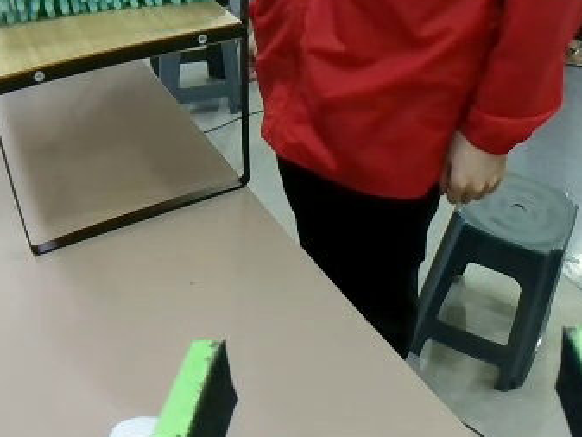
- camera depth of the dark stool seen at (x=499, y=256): 1228mm.
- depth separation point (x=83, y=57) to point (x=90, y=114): 249mm.
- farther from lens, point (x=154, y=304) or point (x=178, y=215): Point (x=178, y=215).
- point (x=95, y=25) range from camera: 467mm.
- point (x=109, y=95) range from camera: 713mm.
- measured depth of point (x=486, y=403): 1336mm.
